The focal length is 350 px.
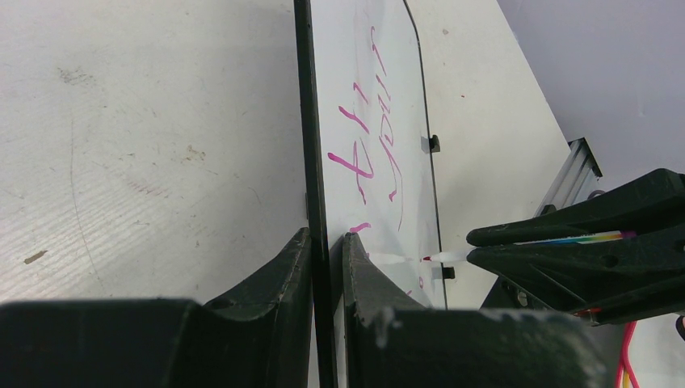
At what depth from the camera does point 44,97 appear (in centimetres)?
24.0

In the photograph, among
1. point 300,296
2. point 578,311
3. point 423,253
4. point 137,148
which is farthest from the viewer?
point 423,253

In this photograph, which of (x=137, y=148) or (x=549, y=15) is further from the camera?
(x=549, y=15)

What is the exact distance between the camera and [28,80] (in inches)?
9.33

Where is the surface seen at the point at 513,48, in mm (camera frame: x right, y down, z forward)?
(302, -261, 606)

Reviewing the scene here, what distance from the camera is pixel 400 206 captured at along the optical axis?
0.797 feet

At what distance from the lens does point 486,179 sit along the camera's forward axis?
0.504 meters

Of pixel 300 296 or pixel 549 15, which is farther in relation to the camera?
pixel 549 15

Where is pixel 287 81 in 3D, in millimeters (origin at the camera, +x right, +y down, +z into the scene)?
(-52, -117, 348)

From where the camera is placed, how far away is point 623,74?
22.90 inches

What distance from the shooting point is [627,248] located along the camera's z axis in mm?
198

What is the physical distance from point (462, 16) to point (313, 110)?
19.99 inches

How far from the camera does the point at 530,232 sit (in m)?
0.235

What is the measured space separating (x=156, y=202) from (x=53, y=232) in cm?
6.5

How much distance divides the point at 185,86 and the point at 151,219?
115mm

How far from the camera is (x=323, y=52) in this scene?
15.0cm

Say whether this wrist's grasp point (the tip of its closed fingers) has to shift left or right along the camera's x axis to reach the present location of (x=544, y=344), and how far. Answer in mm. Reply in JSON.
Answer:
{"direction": "right", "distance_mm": 24}

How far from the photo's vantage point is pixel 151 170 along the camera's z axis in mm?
270

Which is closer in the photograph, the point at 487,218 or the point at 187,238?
the point at 187,238

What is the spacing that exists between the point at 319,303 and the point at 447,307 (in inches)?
13.37

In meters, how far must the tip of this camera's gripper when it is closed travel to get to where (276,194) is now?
0.184

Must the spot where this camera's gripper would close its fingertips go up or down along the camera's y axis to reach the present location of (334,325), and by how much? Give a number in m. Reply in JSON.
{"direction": "down", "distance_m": 0.029}

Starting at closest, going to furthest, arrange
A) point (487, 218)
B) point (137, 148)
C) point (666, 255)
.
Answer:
point (666, 255), point (137, 148), point (487, 218)

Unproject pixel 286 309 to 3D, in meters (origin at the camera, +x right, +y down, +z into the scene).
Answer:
(-0.011, 0.023, 0.074)

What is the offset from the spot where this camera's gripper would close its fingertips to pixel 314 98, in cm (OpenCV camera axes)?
(-0.5, -5.6, -1.2)

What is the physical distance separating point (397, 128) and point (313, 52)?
0.435 feet

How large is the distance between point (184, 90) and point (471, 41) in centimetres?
43.9
